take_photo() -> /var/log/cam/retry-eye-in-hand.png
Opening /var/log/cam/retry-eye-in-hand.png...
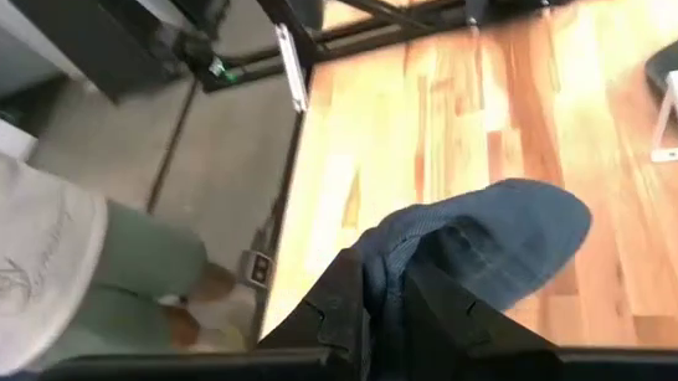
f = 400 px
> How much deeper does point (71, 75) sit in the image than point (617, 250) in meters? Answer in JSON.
{"answer_m": 3.289}
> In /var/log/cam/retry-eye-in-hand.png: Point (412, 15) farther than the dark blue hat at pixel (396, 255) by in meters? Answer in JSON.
{"answer_m": 0.595}
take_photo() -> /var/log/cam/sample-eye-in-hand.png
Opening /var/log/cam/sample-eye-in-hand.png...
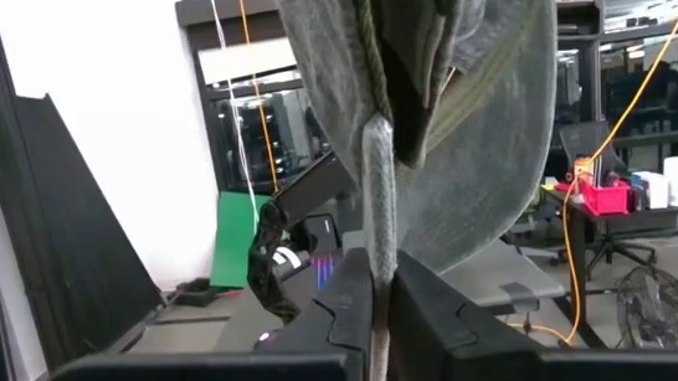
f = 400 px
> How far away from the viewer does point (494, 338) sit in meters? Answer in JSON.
{"answer_m": 0.060}
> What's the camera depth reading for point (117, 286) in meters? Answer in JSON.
{"answer_m": 3.094}
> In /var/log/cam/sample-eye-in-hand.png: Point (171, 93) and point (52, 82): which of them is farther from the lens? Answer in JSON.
{"answer": "point (171, 93)"}
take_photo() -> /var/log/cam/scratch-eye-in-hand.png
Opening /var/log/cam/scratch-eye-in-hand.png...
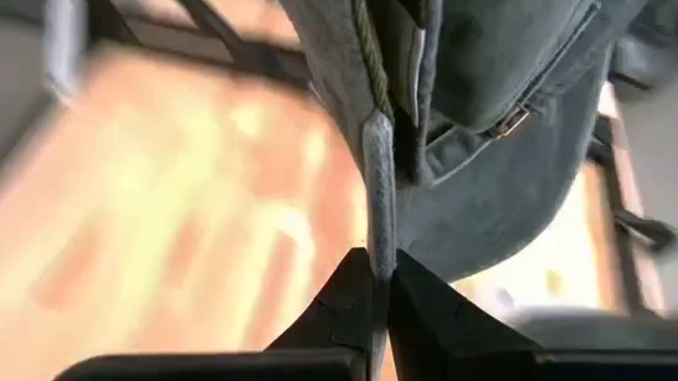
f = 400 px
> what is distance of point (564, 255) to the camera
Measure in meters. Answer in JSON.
{"answer_m": 0.490}
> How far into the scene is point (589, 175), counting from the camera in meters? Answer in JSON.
{"answer_m": 0.559}
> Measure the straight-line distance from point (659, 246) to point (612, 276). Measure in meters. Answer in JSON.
{"answer_m": 0.073}
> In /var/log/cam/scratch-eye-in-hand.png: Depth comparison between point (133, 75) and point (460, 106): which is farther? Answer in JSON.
{"answer": "point (133, 75)"}
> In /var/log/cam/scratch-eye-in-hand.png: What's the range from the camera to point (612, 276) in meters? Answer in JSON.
{"answer_m": 0.479}
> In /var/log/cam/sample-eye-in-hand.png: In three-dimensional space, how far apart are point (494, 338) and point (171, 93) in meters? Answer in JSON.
{"answer_m": 3.825}
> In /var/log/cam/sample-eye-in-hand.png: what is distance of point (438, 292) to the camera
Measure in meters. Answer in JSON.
{"answer_m": 0.076}
